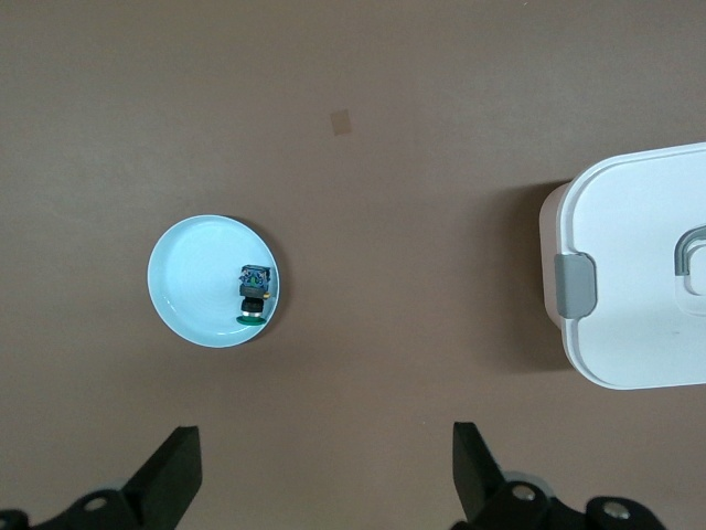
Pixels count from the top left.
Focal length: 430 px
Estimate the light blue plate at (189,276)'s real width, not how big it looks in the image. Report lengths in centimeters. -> 18.5 cm
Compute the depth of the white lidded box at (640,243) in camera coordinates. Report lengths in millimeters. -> 406 mm
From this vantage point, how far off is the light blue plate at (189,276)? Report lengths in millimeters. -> 601 mm
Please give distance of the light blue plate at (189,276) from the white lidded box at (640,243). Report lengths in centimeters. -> 54.5 cm
